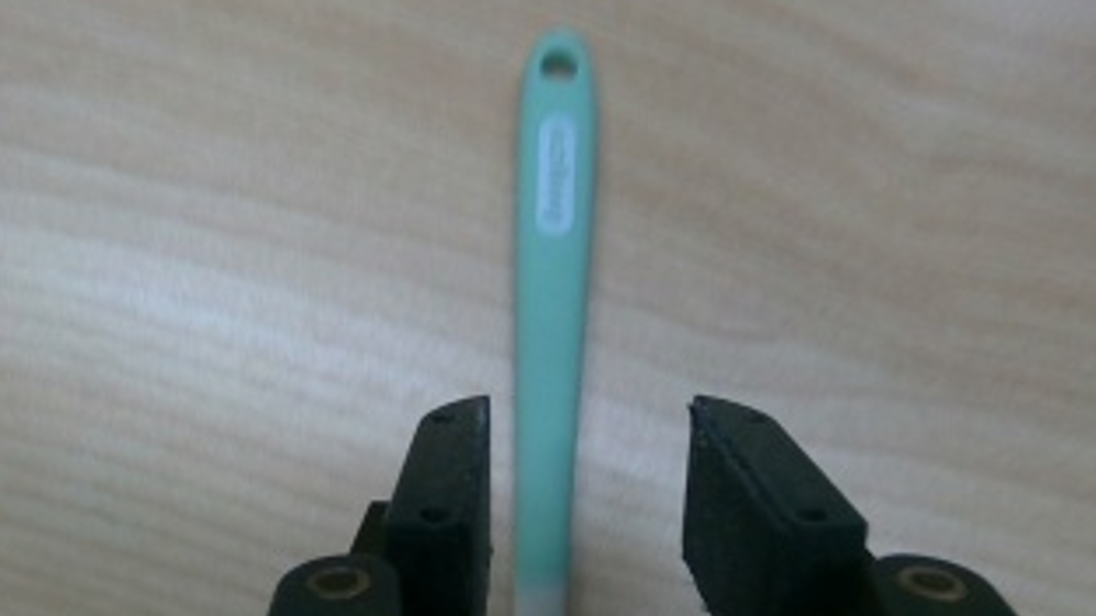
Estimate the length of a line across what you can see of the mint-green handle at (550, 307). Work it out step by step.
Physical size ≈ 1.3 cm
Edge pixels: (516, 306), (586, 309)
Size in pixels = √((586 - 516)² + (309 - 306)²) = 70 px
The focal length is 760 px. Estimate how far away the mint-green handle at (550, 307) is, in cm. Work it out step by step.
Depth = focal length · physical size / size in pixels = 760 · 1.3 / 70 = 14.1 cm
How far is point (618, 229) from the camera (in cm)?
15.3
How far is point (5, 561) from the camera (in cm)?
13.8
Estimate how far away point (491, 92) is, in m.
0.157
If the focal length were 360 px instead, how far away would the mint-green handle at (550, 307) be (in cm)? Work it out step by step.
Depth = focal length · physical size / size in pixels = 360 · 1.3 / 70 = 6.7 cm
